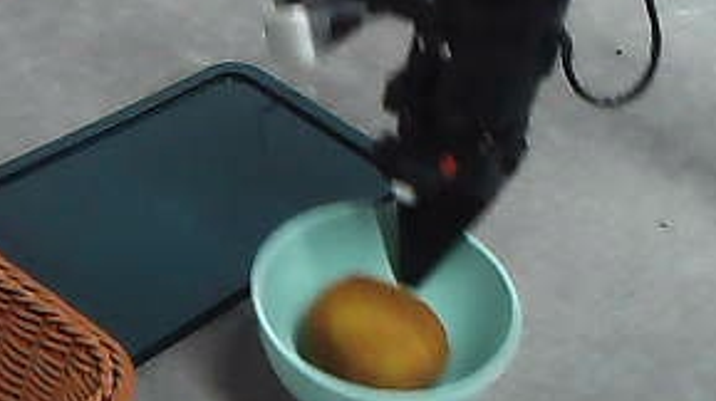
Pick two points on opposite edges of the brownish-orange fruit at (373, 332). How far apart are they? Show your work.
Actual size: about 6.7 cm
Edges: (311, 314), (447, 355)
Apparent size = sqrt((447 - 311)^2 + (355 - 314)^2) = 142 px
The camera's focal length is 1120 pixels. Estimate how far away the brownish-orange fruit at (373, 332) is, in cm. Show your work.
Depth = focal length * actual size / apparent size = 1120 * 6.7 / 142 = 52.8 cm
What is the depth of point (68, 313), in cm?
48.8
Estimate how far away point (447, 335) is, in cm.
55.4
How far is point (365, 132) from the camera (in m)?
0.725
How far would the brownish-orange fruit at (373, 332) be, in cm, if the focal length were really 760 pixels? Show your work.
Depth = focal length * actual size / apparent size = 760 * 6.7 / 142 = 35.9 cm
